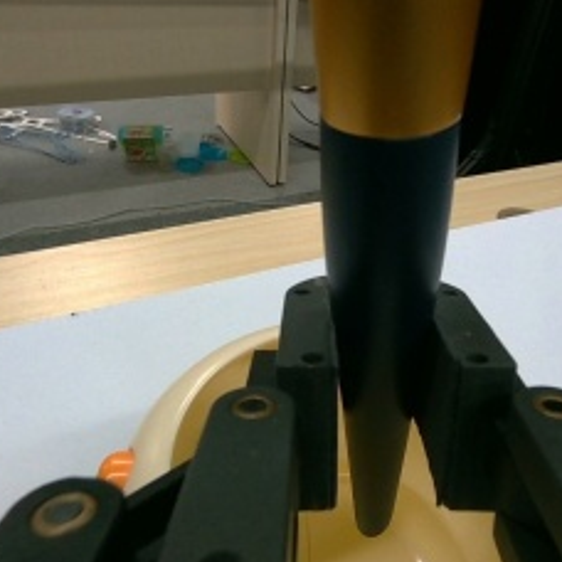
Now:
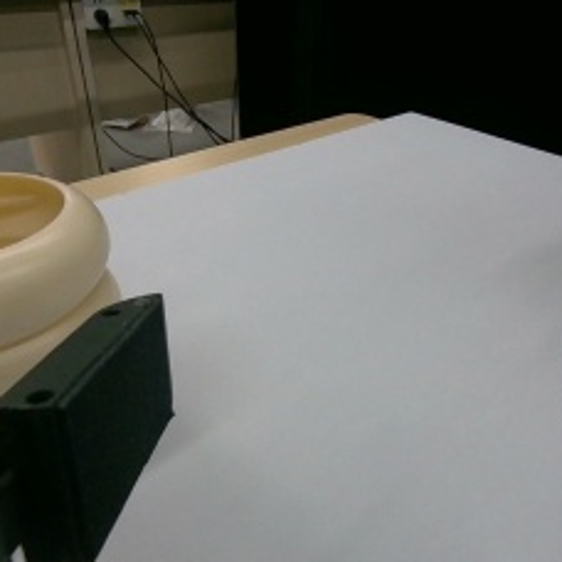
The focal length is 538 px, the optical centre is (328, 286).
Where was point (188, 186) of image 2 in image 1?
[468, 240]
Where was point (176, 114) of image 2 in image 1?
hidden
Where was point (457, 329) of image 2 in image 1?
out of view
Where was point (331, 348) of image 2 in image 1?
out of view
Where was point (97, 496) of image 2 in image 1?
on the gripper
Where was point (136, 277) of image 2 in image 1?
hidden
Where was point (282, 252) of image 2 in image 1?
out of view
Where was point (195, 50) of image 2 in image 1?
hidden
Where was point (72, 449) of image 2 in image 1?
on the gripper
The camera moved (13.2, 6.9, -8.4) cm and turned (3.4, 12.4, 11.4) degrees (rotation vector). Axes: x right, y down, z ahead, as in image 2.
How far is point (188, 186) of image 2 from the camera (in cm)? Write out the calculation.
Same point in image 1: (468, 240)
Lens distortion: small
Corrected for the turn = (468, 240) rotated by (-3.4, -12.4, -11.4) degrees = (341, 258)
Parallax in x = 341 - 188 = 153 px
Pixels from centre = 341 - 328 = 13 px
Depth = (focal length * move right - pixels from centre * move ahead) / parallax = (538 * 13.2 - 13 * (-8.4)) / 153 = (7101.6 - (-109.2)) / 153 = 7210.8 / 153 = 47.1 cm
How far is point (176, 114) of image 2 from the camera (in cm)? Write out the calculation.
Same point in image 1: hidden, so can't triangulate
Estimated depth ~ 161.5 cm
